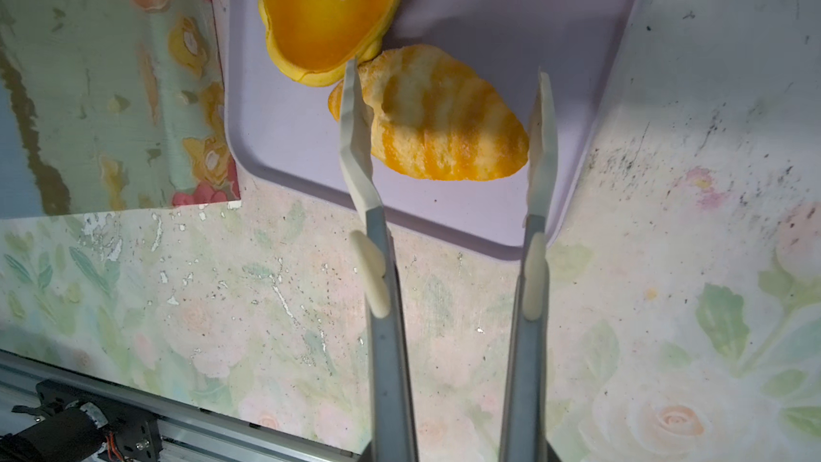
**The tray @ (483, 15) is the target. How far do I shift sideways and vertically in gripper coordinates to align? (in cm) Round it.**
right: 2, then up: 13

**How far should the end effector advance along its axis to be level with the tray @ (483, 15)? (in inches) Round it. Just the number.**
7

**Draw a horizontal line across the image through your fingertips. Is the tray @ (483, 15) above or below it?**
above

